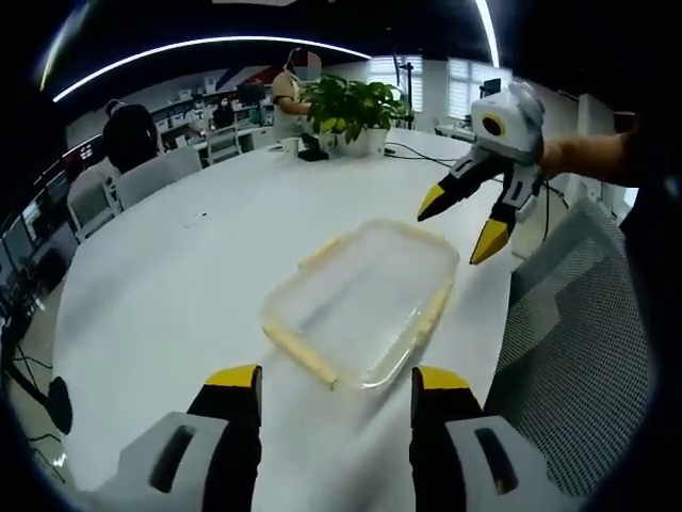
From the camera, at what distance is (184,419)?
0.049 meters

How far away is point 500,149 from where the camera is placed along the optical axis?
0.570 feet

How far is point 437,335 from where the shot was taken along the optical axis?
0.683 ft

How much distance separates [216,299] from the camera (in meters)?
0.254

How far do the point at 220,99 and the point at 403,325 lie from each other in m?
5.460

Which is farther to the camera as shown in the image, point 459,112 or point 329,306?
point 459,112

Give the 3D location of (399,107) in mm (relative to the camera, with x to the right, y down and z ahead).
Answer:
(205, -525, 607)

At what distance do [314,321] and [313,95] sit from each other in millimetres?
753

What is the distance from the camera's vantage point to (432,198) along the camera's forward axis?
236mm

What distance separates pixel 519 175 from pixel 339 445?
29.5cm

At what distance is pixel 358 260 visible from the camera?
0.992ft

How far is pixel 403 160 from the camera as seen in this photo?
0.727 metres

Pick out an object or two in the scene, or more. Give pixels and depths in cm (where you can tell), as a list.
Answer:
- grey mesh chair (570, 332)
- white pot (373, 142): 69.1 cm
- big white round-edged table (181, 277): 28.6 cm

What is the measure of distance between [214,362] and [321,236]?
0.784 ft

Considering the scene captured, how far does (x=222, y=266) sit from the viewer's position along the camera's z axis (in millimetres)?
305

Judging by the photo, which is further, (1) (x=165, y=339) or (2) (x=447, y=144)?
(2) (x=447, y=144)

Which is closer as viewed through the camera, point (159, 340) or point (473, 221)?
point (159, 340)

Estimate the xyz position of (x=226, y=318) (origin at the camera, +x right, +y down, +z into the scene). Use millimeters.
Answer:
(-128, 63, 231)
